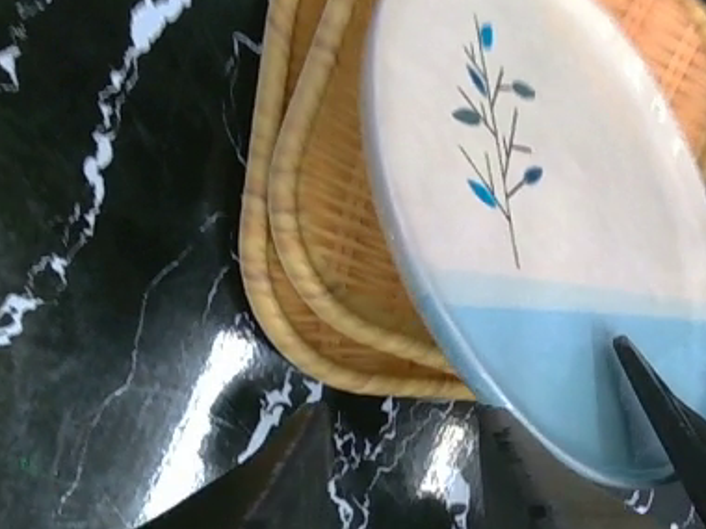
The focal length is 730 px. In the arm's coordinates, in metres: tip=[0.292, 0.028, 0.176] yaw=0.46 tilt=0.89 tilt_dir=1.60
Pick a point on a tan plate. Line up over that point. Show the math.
Tan plate: at (327, 232)
Going straight down, the gripper lands at: (229, 342)
Gap right in the picture ≈ 0.030 m
Gap up in the picture ≈ 0.043 m
Picture right, in the arm's axes = (cos(yaw), sin(yaw)) = (cos(0.46), sin(0.46)) = (0.896, 0.444)
Picture up, in the arm's axes = (-sin(yaw), cos(yaw)) = (-0.444, 0.896)
Move = gap right * picture right + gap up * picture up = 0.030 * (0.896, 0.444) + 0.043 * (-0.444, 0.896) = (0.008, 0.052) m
Target = tip + move = (0.292, 0.028) + (0.008, 0.052) = (0.300, 0.080) m
Distance to move = sqrt(0.008^2 + 0.052^2) = 0.053 m
Lined up to begin with (within 0.02 m)? 0.053 >= 0.02, so no
